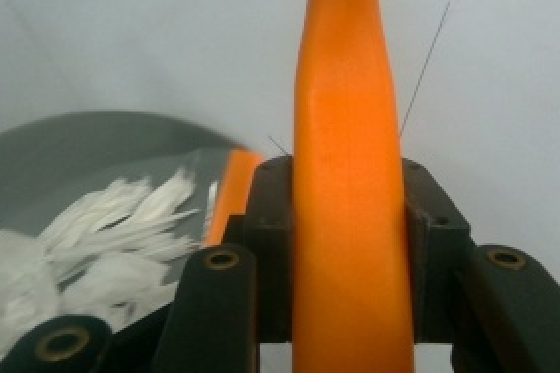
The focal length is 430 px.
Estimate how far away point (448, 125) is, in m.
0.234
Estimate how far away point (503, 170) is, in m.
0.217
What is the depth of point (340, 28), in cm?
9.9
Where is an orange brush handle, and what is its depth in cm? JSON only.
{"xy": [353, 316], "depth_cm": 7.8}
